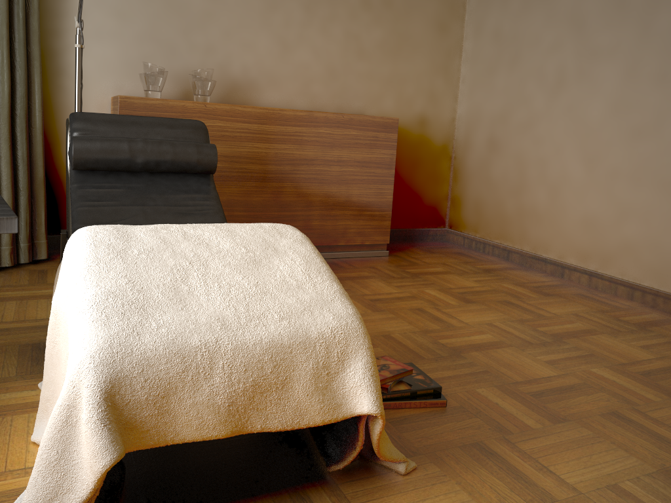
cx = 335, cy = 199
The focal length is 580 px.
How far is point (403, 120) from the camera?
13.8 ft

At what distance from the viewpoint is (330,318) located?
4.22 feet

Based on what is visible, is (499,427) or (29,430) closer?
(29,430)

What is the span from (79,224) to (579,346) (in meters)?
1.96

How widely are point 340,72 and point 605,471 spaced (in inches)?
118

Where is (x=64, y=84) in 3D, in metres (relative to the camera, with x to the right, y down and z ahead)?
(-1.50, -0.64, 3.21)

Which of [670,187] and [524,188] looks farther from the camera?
[524,188]

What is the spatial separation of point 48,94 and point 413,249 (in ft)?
8.12

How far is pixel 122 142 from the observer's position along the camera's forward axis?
2.27 metres

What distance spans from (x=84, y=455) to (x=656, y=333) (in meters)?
2.39

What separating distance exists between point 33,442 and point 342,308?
0.82 m

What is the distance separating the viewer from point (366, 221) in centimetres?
367

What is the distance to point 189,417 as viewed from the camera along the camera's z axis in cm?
109

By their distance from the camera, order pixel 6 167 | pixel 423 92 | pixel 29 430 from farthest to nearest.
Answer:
pixel 423 92
pixel 6 167
pixel 29 430

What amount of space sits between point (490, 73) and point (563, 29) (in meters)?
0.66

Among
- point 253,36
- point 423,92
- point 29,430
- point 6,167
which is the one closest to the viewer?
point 29,430

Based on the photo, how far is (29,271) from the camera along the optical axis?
2869mm

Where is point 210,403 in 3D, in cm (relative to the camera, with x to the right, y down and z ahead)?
(-24, 39, 110)

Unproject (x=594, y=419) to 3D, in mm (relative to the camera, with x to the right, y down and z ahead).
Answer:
(757, 645, 1695)

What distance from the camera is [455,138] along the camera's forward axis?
4.41 metres

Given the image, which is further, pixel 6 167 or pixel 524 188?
pixel 524 188

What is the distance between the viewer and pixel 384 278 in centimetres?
319

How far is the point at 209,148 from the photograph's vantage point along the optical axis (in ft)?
7.95
